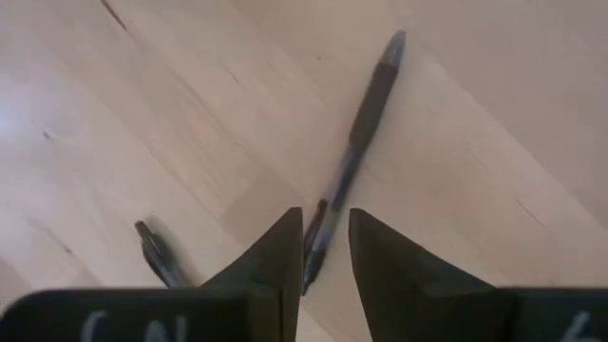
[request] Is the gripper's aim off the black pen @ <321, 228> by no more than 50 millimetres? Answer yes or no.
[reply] Yes
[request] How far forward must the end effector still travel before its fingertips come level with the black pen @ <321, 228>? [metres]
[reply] 0.048
